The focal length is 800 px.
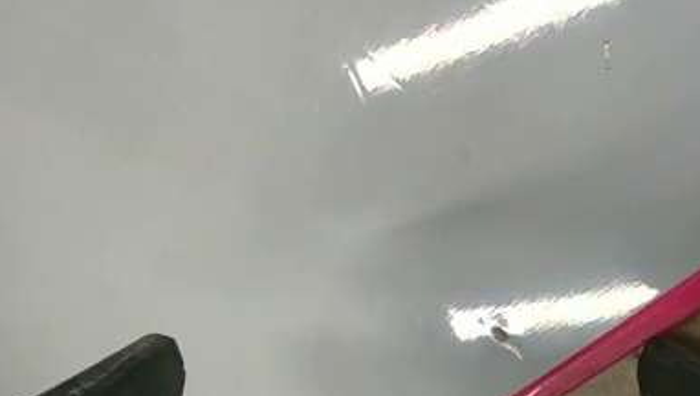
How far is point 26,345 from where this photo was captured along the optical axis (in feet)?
0.892

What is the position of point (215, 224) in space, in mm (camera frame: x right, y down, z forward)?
(-33, 7, 200)

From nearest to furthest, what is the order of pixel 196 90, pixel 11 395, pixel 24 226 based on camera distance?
pixel 196 90 < pixel 24 226 < pixel 11 395

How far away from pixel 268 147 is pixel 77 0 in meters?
0.063

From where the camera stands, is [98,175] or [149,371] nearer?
[149,371]

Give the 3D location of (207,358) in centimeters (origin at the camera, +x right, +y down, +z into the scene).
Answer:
(-3.8, 4.4, 21.8)

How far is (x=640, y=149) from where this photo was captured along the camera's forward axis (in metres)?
0.133

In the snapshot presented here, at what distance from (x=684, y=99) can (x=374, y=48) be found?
0.195 feet

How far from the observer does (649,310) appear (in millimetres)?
141

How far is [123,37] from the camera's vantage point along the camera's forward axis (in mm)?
197

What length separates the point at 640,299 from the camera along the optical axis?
5.57 inches

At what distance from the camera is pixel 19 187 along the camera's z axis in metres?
0.243

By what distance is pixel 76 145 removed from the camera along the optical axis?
221 mm

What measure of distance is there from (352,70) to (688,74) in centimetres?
6.5

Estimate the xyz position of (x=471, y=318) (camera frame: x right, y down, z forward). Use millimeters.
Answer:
(26, 25, 164)

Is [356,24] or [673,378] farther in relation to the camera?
[356,24]

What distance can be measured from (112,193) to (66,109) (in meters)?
0.024

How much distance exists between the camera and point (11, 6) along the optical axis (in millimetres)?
217

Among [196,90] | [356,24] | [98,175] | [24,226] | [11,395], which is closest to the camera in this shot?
[356,24]

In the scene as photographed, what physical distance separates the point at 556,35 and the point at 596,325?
55 mm

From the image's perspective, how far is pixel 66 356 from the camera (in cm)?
25.9

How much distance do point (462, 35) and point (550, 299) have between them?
5.3 cm

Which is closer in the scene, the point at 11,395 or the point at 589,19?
the point at 589,19
